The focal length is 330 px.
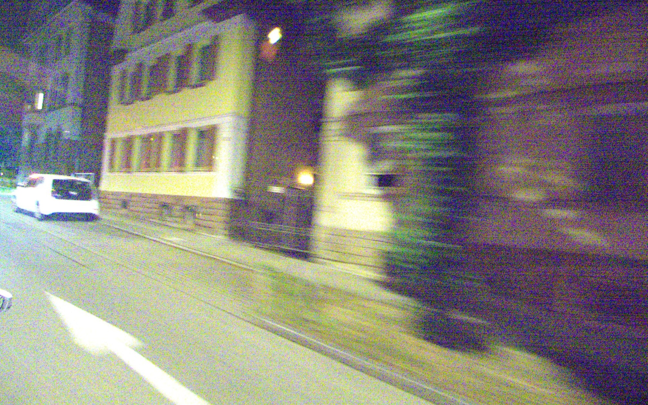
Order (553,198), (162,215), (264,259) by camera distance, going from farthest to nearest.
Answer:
(162,215)
(264,259)
(553,198)

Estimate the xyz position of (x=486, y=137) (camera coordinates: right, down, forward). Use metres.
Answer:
(1.80, -0.79, 3.71)

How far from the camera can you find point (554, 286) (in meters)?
5.65

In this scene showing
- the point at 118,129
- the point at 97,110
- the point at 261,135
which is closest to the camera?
the point at 261,135

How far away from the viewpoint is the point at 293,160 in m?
13.4

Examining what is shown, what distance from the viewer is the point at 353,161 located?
8107 mm

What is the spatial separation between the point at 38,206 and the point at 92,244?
445 centimetres

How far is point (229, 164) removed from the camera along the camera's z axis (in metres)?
10.8

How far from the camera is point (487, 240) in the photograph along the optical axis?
20.9ft

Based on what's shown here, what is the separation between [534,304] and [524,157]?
252 centimetres

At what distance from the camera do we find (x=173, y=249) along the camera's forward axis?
8734 millimetres

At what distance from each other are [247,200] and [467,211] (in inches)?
351

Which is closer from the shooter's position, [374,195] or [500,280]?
[500,280]

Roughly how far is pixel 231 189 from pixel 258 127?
2.45m

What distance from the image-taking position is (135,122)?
47.8ft

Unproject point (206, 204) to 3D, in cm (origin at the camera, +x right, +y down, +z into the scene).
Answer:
(-404, -25, 1130)

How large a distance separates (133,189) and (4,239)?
7098 millimetres

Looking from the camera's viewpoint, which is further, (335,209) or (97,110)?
(97,110)

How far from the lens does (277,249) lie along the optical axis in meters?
10.1

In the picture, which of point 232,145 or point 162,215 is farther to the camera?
point 162,215

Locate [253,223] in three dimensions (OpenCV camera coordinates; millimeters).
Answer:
(-2210, 340, 10185)

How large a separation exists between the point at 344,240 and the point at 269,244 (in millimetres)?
3594

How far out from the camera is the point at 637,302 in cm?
518
